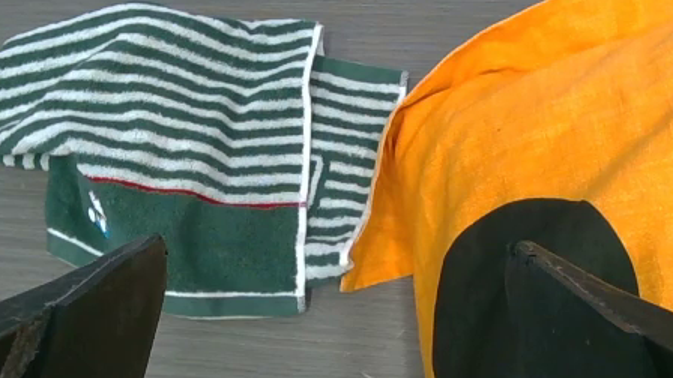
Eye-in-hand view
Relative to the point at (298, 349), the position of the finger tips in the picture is higher.
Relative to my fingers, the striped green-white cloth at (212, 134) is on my left.
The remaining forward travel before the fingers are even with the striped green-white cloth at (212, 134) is 23 centimetres.
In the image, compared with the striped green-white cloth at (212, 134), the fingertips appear lower.
